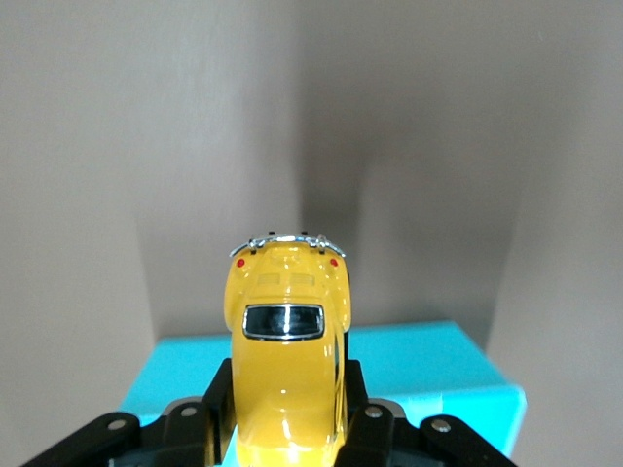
excess range of the point at (67, 282) relative to the bright yellow beetle car @ (286, 365): 19.7 cm
depth at the point at (19, 451): 37.7 cm
camera depth of the point at (256, 86): 27.0 cm
farther from lens, the point at (232, 129) or the point at (70, 390): the point at (70, 390)
camera-to-point at (366, 352) distance: 32.8 cm
the point at (257, 60) depth value: 26.4 cm
the point at (256, 86) / the bright yellow beetle car @ (286, 365) distance: 21.7 cm
